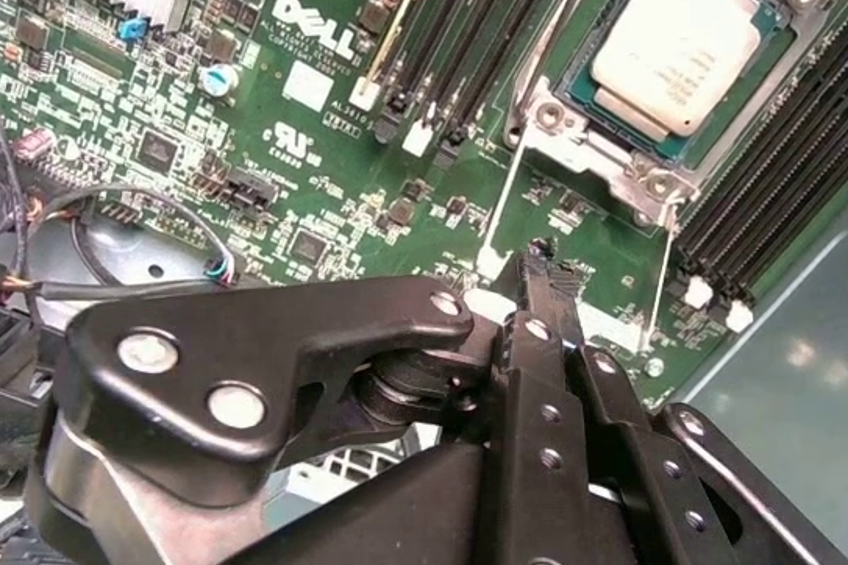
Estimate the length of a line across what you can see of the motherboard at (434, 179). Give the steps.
True size: about 28.4 cm
Opposite edges: (27, 179), (845, 179)
Size in pixels = 845 - 27 = 818 px
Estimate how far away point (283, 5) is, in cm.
18.8
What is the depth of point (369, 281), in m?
0.109
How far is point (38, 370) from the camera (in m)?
0.181
